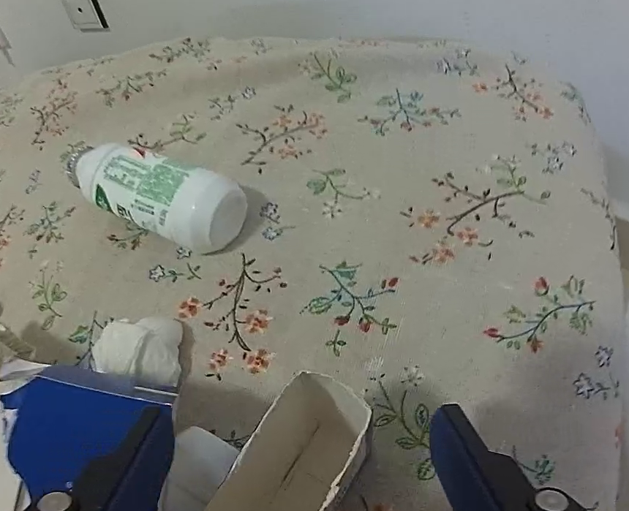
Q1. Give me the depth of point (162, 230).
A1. 20.6 cm

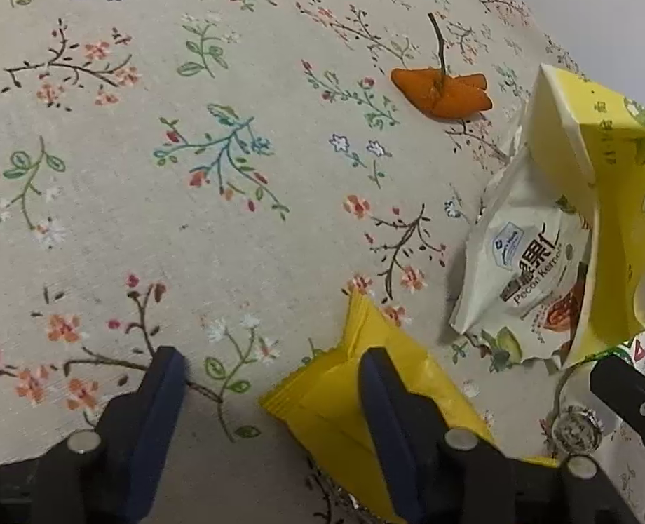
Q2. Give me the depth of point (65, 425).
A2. 9.8 cm

